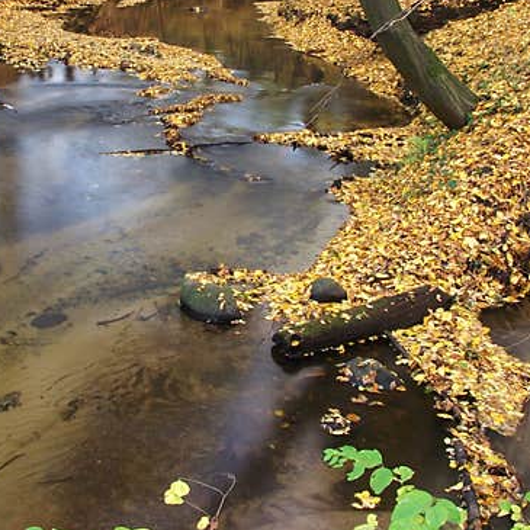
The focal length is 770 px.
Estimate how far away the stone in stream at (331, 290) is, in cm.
725.0
